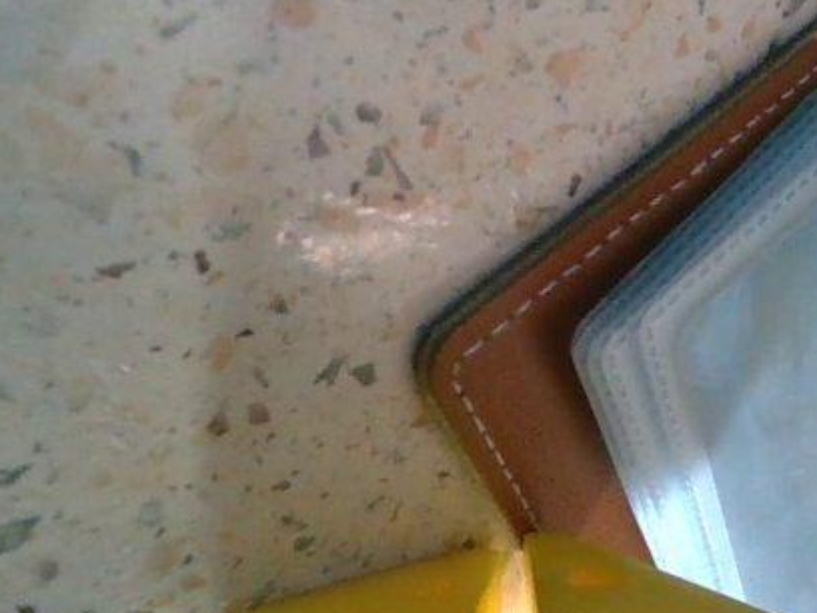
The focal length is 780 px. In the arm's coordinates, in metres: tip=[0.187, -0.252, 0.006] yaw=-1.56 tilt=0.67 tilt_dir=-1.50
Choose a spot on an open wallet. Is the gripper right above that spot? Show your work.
Open wallet: pixel (543, 357)
Going straight down, the gripper lands at: (503, 571)
Error right in the picture ≈ 0.000 m
Error up in the picture ≈ 0.032 m
Picture right, in the arm's axes = (cos(yaw), sin(yaw)) = (cos(-1.56), sin(-1.56)) = (0.011, -1.000)
Picture up, in the arm's axes = (-sin(yaw), cos(yaw)) = (1.000, 0.011)
Move = error right * picture right + error up * picture up = 0.000 * (0.011, -1.000) + 0.032 * (1.000, 0.011) = (0.032, 0.000) m
Goal = tip + move = (0.187, -0.252) + (0.032, 0.000) = (0.219, -0.252) m
Length of the move = sqrt(0.032^2 + 0.000^2) = 0.032 m
Lined up (within 0.02 m)? 0.032 >= 0.02, so no
